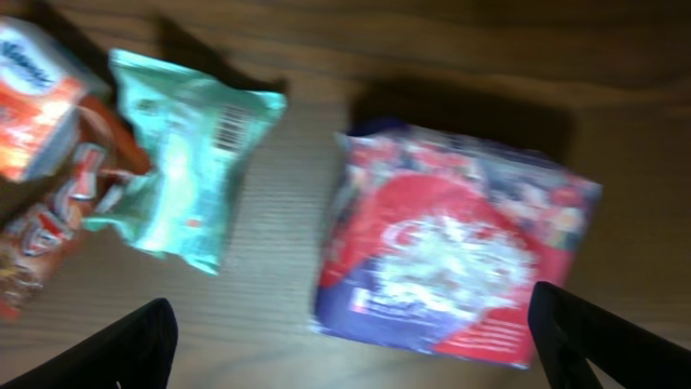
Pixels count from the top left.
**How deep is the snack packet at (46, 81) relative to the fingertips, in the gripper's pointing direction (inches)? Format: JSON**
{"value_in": 5}

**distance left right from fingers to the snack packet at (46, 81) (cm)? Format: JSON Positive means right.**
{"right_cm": -15}

